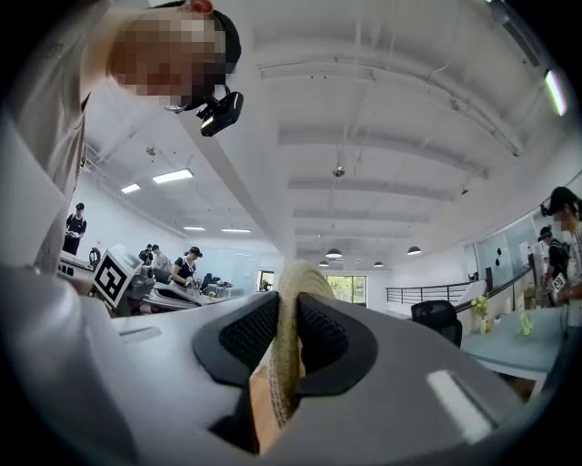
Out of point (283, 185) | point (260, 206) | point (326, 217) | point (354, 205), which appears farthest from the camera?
point (326, 217)

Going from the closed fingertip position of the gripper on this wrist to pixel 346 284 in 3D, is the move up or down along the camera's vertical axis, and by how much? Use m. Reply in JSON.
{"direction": "down", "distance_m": 2.788}

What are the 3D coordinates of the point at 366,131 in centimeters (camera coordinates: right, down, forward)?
(140.7, -177.6, 200.3)

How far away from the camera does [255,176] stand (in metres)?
1.68

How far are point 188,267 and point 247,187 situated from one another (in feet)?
5.33

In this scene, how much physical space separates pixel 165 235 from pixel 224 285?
155.91 inches

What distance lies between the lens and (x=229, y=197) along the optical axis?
15.100 ft

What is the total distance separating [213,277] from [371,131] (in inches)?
284.72

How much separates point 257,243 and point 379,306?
7121 millimetres

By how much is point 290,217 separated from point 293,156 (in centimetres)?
248.8

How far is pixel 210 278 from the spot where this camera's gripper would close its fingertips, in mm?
6647

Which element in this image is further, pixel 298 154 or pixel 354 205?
pixel 354 205

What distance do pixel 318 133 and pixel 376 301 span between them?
7.91 m

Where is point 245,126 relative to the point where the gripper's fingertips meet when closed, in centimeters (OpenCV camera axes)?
(-47.4, -118.3, 116.0)

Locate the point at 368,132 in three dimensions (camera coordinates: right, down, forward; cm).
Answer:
(139.1, -170.0, 193.1)

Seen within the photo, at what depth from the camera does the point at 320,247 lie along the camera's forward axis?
681.0 centimetres

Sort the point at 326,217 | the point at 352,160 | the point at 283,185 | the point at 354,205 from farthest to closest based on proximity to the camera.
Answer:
the point at 326,217 > the point at 354,205 > the point at 283,185 > the point at 352,160

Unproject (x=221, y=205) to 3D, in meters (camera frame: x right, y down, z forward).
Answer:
(-2.728, -0.944, 5.118)

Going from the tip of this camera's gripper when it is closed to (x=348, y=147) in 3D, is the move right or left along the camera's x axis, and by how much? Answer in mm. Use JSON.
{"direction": "right", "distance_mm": 1233}

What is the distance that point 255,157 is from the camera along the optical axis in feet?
5.32

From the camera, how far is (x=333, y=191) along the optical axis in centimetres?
379.7

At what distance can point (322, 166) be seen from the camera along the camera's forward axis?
307.5cm

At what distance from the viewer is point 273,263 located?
5951 mm

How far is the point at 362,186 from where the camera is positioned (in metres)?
3.45

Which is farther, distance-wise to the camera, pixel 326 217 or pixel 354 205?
pixel 326 217

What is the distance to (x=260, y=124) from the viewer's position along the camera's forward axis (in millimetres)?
1671
